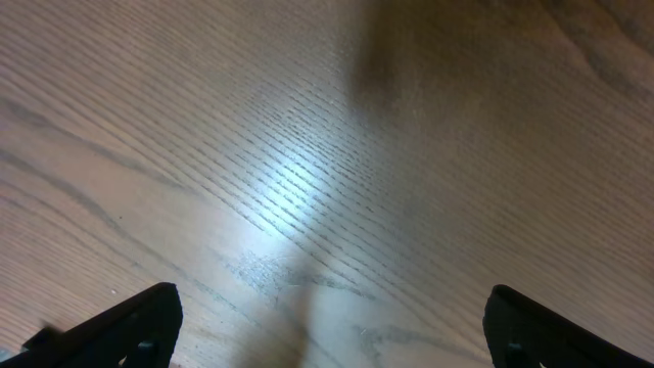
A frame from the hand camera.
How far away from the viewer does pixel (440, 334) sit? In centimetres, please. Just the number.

23.5

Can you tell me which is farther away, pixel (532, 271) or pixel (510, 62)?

pixel (532, 271)

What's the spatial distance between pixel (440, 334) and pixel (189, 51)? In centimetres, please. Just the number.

24.9

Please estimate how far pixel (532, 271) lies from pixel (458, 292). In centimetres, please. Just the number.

4.8

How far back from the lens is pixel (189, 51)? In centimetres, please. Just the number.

19.2

